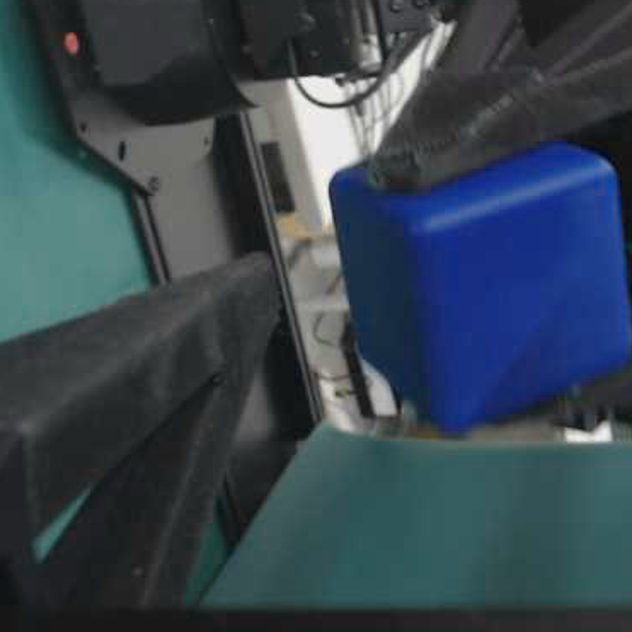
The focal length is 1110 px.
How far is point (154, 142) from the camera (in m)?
0.64
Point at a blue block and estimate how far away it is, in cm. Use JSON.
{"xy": [488, 278], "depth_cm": 17.5}
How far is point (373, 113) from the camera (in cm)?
110.2
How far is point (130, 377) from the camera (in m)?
0.10
